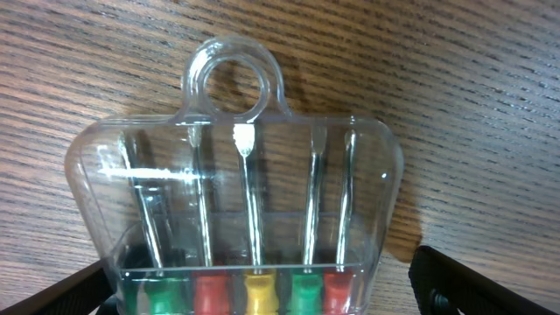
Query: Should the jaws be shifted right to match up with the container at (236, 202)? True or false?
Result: False.
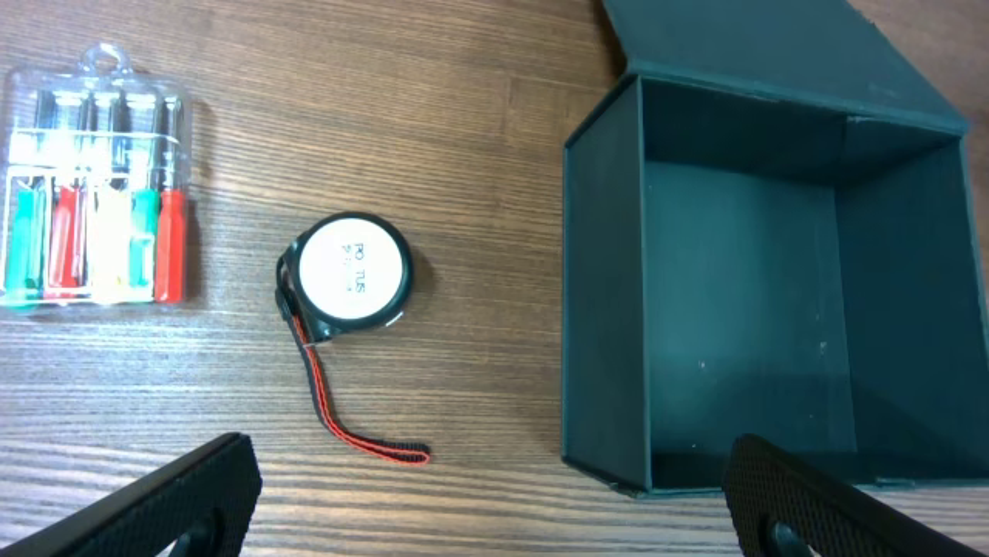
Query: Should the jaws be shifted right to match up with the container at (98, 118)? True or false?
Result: False.
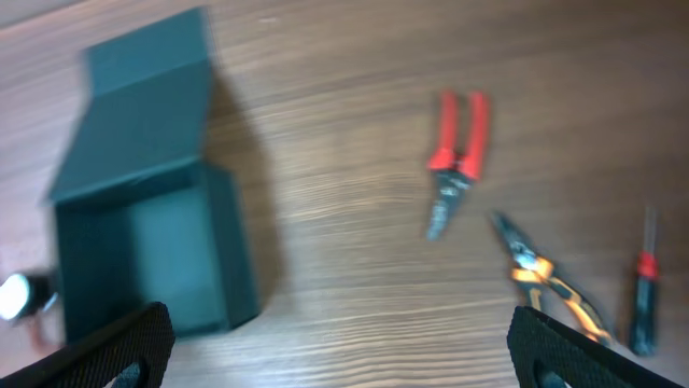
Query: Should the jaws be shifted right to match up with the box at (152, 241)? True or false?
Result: False.
